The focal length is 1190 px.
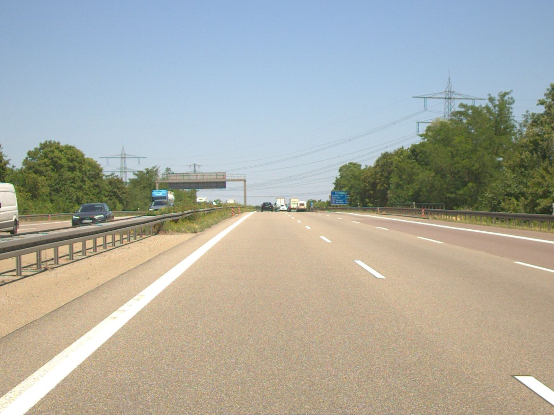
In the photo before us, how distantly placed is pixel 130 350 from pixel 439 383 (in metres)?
3.40

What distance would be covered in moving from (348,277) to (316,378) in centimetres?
1234

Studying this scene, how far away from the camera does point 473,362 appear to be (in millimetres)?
10879

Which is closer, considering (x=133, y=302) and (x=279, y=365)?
(x=279, y=365)

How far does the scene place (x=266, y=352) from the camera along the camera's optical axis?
1151cm

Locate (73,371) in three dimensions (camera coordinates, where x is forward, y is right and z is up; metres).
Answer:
(10.28, -1.75, -1.41)

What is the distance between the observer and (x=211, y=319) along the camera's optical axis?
575 inches

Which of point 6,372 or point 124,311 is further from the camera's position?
point 124,311

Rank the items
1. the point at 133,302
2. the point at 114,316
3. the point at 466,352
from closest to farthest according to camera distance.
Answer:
the point at 466,352, the point at 114,316, the point at 133,302

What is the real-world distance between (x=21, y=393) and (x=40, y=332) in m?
4.11

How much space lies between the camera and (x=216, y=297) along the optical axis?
17.6 meters

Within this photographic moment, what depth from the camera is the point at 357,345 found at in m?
12.0

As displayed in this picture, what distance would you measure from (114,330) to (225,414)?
529 cm

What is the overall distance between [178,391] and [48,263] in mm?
16071

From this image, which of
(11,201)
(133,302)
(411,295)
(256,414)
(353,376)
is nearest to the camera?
(256,414)

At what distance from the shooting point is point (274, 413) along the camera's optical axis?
8316 millimetres

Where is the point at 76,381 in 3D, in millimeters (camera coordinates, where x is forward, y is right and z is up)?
(9685, -1635, -1407)

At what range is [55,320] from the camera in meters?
14.4

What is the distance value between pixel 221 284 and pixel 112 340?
7.89 meters

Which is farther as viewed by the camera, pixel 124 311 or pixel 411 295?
pixel 411 295

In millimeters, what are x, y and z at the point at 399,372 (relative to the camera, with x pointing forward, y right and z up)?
(10249, 1058, -1417)

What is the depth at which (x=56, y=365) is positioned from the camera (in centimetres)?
1050

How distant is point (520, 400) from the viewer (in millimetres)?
8852
